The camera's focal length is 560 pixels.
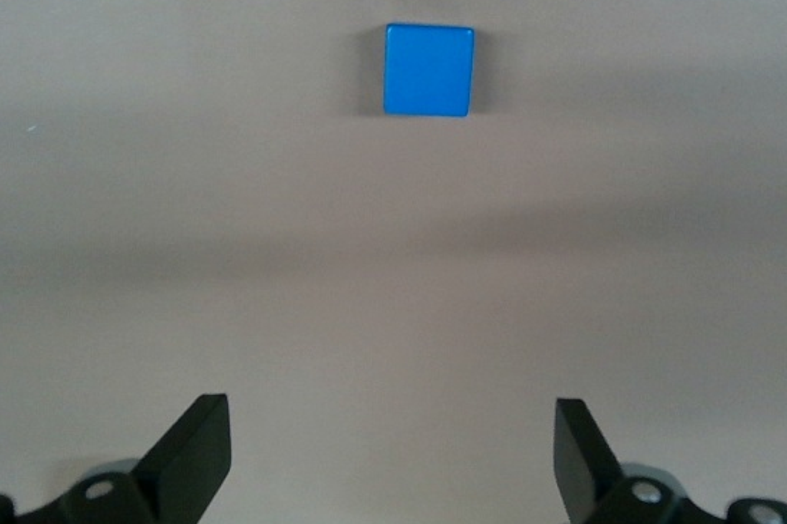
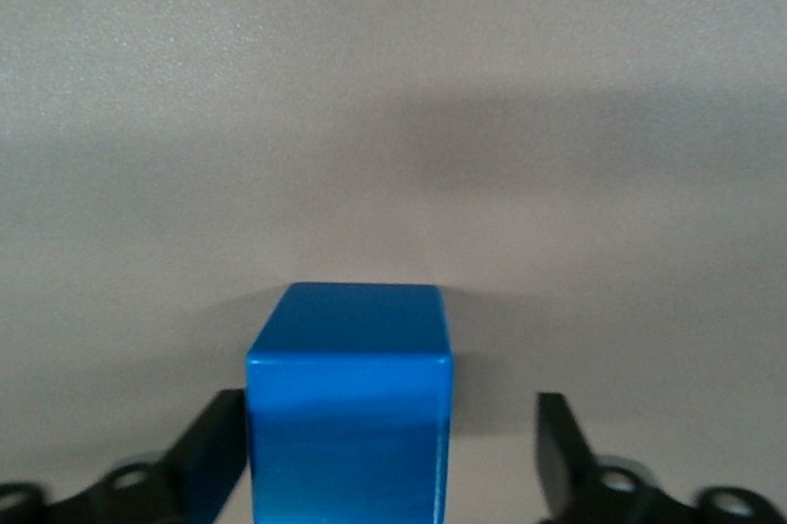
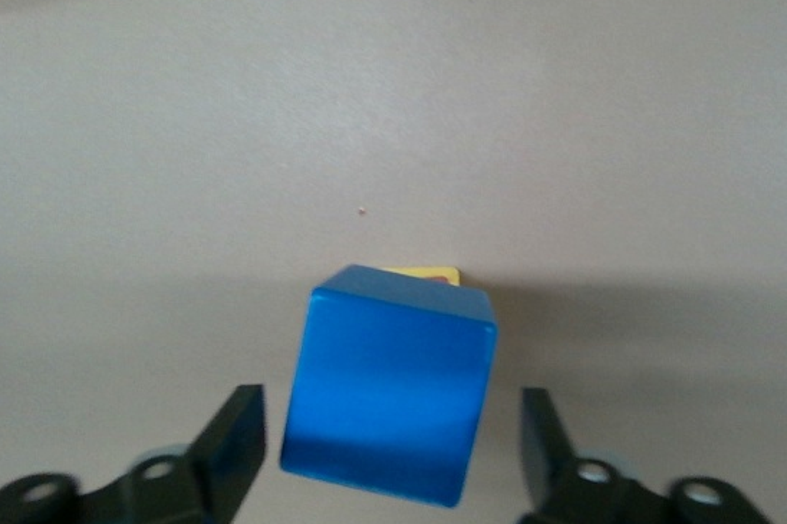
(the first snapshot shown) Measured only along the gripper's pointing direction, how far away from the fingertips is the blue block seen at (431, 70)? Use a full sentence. Projected onto the approach axis, the distance from the fingertips to the blue block seen at (431, 70) comes to 163mm.
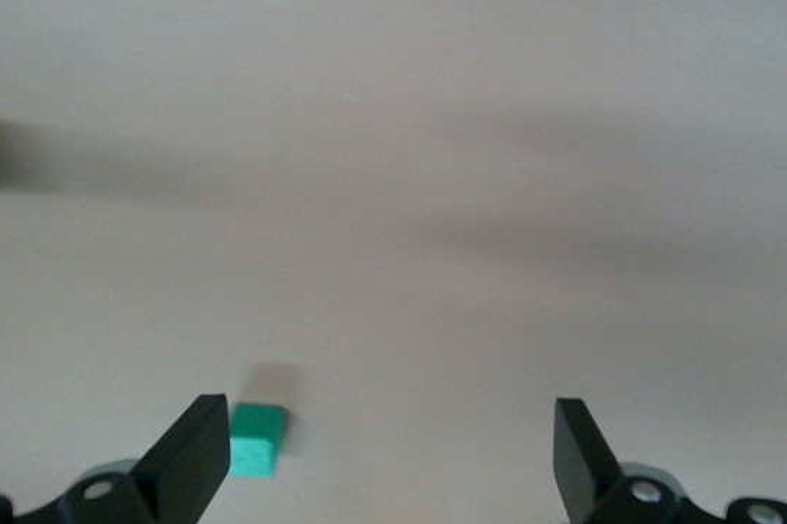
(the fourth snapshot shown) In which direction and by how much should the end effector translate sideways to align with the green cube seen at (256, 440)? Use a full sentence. To line the gripper up with the green cube seen at (256, 440), it needs to move 155mm left.
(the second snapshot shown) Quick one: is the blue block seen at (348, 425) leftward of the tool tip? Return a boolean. true
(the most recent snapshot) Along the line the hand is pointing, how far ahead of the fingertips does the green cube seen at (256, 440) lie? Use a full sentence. Moving straight along its axis, the tool tip reaches the level of the green cube seen at (256, 440) after 341mm.
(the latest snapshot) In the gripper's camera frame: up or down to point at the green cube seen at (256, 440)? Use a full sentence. In the gripper's camera frame, the direction toward the green cube seen at (256, 440) is down.
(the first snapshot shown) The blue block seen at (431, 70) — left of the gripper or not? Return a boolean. false
